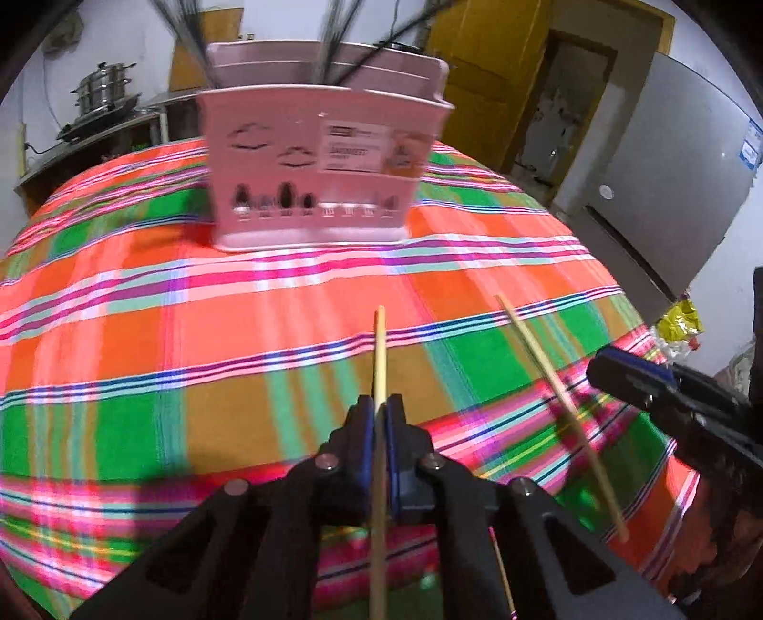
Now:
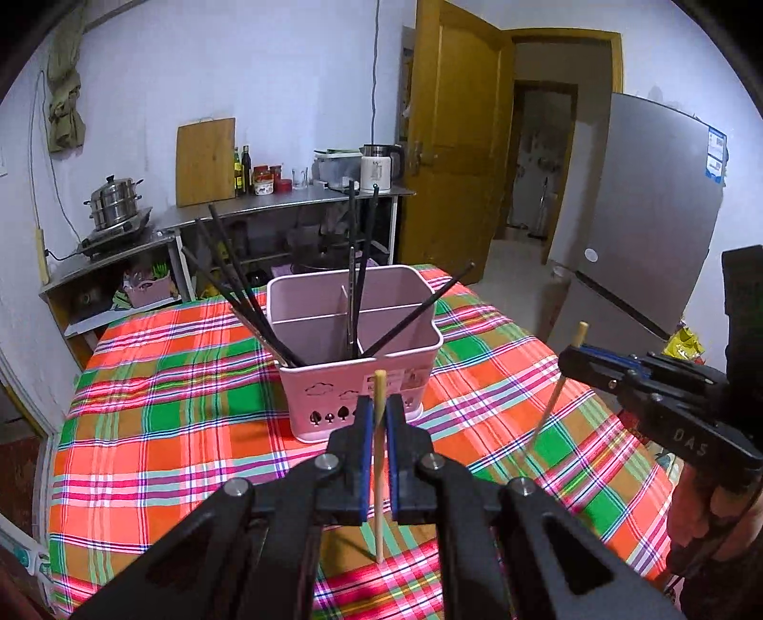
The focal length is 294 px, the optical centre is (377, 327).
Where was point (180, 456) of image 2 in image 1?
[70, 275]
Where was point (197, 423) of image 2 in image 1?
[102, 235]
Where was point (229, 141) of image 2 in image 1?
[234, 29]
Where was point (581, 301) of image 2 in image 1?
[587, 236]
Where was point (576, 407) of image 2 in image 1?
[607, 294]
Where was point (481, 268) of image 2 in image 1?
hidden
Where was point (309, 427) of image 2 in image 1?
[233, 222]
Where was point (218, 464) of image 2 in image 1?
[103, 276]
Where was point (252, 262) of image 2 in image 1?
hidden
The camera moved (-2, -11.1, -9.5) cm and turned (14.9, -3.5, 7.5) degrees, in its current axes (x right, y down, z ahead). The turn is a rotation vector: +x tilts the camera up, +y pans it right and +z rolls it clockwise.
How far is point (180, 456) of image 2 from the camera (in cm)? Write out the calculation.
In image 1: (70, 275)
Lens distortion: too large to triangulate
Depth: about 23.6 cm
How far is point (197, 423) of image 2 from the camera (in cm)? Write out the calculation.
In image 1: (102, 235)
Lens distortion: too large to triangulate
Depth: about 27.1 cm
